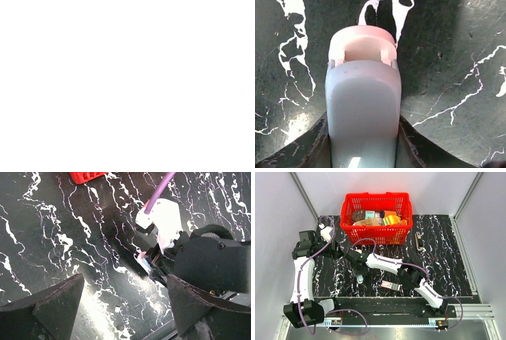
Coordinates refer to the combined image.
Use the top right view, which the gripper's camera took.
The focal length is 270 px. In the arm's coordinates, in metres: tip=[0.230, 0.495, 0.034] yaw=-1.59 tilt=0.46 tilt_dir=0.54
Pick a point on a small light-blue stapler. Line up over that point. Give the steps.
Small light-blue stapler: pixel (362, 95)
Going straight down, the gripper lands at: (364, 118)
Gap right in the image ≈ 0.010 m
Gap up in the image ≈ 0.036 m
Image right, in the arm's axes = (cos(yaw), sin(yaw)) = (cos(-1.59), sin(-1.59)) = (-0.019, -1.000)
Image up, in the arm's axes = (-sin(yaw), cos(yaw)) = (1.000, -0.019)
Move = gap right × image right + gap up × image up = 0.010 × (-0.019, -1.000) + 0.036 × (1.000, -0.019) = (0.036, -0.011) m
New position = tip + move = (0.230, 0.495) + (0.036, -0.011) = (0.266, 0.484) m
Length of the move = √(0.036² + (-0.011)²) = 0.038 m
Lined up already (within 0.02 m)? 0.038 ≥ 0.02, so no
